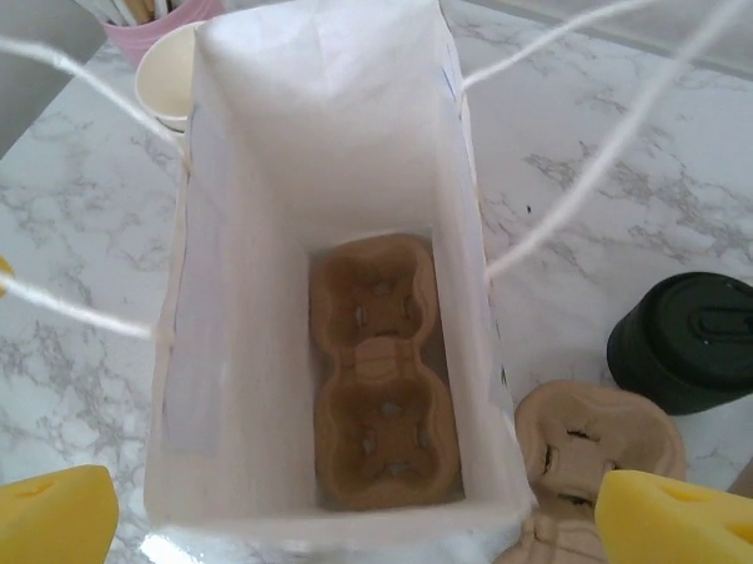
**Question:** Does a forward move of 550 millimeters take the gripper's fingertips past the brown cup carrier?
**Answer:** yes

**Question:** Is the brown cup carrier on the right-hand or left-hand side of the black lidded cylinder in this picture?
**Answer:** left

